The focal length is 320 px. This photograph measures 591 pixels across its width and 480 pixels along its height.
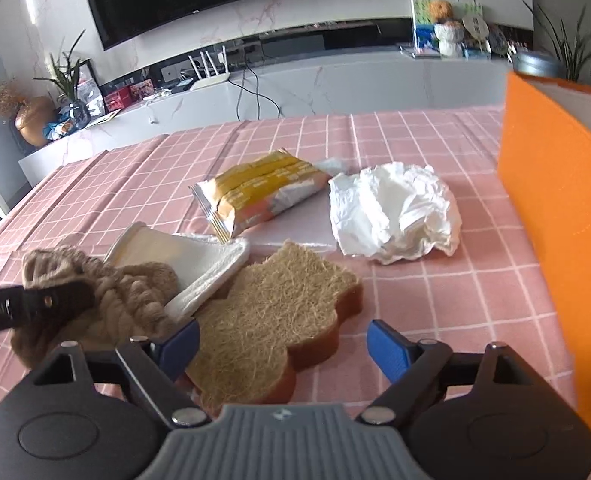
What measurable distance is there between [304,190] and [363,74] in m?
1.228

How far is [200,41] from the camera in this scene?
1433mm

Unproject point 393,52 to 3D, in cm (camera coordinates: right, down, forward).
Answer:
(48.4, -91.2, 132.5)

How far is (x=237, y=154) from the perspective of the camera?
17.11 inches

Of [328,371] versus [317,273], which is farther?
[317,273]

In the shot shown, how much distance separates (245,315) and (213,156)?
0.320 metres

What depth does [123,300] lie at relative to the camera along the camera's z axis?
0.605 feet

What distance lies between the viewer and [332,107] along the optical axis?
4.587 feet

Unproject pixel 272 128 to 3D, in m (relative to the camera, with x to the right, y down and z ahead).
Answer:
(-0.035, -0.175, 0.486)

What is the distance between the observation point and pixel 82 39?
136.4 cm

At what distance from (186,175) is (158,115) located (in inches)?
52.14

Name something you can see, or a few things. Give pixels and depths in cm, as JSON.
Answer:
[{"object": "brown sponge", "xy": [273, 319], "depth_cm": 18.1}]

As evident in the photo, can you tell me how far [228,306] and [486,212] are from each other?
0.233 m

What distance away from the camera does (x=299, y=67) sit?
4.303 feet

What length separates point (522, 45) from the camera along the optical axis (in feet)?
3.844

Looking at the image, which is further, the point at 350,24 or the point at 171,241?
the point at 350,24

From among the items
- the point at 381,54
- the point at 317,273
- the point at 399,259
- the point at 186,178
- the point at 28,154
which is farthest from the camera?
the point at 28,154

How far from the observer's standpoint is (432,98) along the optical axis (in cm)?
130.3
